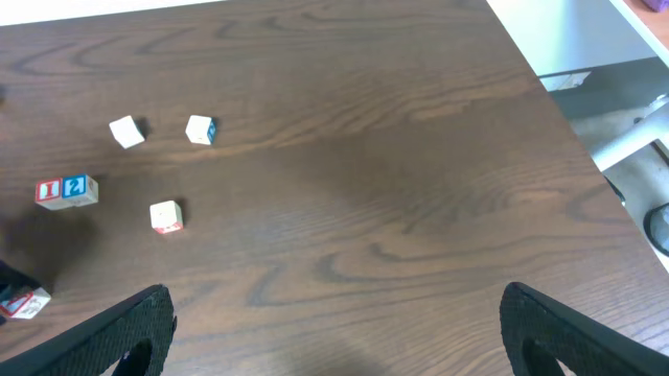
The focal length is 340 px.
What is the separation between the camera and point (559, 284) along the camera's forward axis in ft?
1.51

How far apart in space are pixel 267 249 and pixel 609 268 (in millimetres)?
482

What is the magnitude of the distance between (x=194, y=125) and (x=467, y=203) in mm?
417

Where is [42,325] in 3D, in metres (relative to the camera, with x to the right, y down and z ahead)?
(-0.343, 0.165, 0.399)

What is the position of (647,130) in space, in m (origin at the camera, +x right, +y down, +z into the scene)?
(0.780, -0.138, 0.829)

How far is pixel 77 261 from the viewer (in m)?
0.43

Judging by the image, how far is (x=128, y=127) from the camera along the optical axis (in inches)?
19.08

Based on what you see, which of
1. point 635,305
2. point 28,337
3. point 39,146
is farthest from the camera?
point 39,146

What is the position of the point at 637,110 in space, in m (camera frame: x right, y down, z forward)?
(1.593, -0.396, 1.750)

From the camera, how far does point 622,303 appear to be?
0.46 metres

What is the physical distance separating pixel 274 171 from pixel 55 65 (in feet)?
1.38

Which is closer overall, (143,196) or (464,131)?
(143,196)

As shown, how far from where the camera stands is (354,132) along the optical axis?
543mm

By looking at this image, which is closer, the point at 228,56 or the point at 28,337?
the point at 28,337

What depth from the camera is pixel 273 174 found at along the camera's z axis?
0.50 metres

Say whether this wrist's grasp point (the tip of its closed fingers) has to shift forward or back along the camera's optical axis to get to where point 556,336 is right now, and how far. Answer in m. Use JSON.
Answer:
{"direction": "back", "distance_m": 0.026}

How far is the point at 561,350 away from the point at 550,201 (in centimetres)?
53.3

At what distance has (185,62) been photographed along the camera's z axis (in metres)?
0.58

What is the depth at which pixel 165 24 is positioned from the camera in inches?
24.23

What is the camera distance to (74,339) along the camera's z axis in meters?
0.07

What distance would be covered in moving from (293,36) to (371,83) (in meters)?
0.17

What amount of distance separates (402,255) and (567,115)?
1.60m

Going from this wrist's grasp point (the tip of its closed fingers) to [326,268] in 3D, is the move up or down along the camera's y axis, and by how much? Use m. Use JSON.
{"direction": "down", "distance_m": 0.075}

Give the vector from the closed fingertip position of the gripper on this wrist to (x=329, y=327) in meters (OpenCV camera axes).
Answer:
(-0.002, 0.140, 0.324)

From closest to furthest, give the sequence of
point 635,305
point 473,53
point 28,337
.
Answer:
point 28,337, point 635,305, point 473,53

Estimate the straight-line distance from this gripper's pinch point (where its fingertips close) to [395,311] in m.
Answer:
0.37

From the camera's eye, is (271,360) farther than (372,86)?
No
